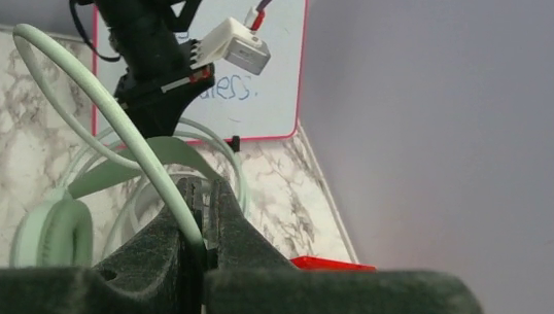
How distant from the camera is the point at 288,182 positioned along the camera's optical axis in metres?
0.907

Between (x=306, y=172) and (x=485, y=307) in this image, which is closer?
(x=485, y=307)

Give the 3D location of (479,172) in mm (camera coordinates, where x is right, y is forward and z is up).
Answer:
(292, 689, -21)

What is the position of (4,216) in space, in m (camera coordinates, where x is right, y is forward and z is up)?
(-0.377, 0.581, -0.084)

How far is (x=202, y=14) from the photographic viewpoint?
75.5 cm

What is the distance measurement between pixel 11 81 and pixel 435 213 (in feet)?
2.411

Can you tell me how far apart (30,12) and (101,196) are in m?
0.419

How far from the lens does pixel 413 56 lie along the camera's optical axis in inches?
31.12

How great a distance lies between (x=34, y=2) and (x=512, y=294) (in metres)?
0.923

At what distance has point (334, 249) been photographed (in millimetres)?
863

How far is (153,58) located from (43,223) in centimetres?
17.7

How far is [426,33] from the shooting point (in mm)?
770

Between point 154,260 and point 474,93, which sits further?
point 474,93

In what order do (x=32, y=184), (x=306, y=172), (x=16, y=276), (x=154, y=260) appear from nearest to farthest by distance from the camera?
(x=16, y=276) < (x=154, y=260) < (x=32, y=184) < (x=306, y=172)

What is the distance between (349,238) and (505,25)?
462mm

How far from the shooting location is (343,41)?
94.0 cm

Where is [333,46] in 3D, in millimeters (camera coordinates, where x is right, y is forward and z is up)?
(117, 964, 236)

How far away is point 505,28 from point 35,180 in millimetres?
717

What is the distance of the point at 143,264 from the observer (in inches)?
3.06

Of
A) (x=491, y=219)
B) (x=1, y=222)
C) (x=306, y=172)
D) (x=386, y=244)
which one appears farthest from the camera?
(x=306, y=172)

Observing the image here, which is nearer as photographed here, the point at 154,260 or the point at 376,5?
the point at 154,260

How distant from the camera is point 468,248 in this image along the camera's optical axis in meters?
0.701

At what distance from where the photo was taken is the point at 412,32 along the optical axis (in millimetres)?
795
